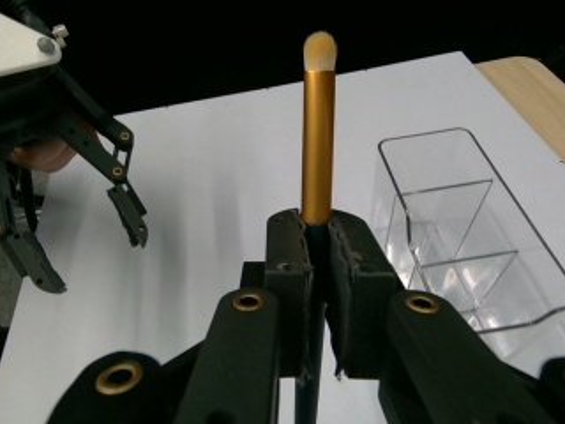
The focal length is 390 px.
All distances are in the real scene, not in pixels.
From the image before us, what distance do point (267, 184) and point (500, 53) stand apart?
1.186 metres

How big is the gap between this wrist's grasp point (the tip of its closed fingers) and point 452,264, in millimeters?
139

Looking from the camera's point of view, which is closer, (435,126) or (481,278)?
(481,278)

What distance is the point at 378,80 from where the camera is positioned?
0.466 meters

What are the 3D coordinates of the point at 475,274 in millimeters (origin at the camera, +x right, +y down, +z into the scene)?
(116, 38, 232)

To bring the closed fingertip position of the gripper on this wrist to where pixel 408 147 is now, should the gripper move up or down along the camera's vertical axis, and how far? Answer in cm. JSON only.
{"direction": "up", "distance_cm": 4.9}

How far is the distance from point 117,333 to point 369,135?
30.4cm

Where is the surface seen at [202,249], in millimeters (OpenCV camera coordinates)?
(-71, 33, 337)

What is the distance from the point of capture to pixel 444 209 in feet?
0.828

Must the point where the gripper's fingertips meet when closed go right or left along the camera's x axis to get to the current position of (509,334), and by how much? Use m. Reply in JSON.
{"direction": "right", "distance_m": 0.106}

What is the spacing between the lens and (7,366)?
0.287 metres

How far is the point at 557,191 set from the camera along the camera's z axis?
342mm

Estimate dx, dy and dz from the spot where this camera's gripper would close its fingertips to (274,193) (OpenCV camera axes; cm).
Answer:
(-1.4, -2.5, 25.8)

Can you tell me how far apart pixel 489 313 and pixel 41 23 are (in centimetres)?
31.6

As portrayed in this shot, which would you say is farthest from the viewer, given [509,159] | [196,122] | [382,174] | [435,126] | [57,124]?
[196,122]

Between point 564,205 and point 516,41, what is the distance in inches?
43.69

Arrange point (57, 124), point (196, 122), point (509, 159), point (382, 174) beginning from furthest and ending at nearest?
point (196, 122) → point (509, 159) → point (382, 174) → point (57, 124)

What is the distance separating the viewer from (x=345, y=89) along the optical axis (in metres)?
0.461

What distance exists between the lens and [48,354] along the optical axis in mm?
290

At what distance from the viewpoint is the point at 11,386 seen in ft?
0.909

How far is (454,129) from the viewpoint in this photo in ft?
0.828

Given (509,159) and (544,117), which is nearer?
(509,159)

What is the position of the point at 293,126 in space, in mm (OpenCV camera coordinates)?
(13, -95, 428)

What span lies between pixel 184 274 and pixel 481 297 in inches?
8.88

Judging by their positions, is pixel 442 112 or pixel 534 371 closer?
pixel 534 371

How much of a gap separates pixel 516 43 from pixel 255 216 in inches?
49.01

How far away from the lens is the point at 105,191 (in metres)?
0.392
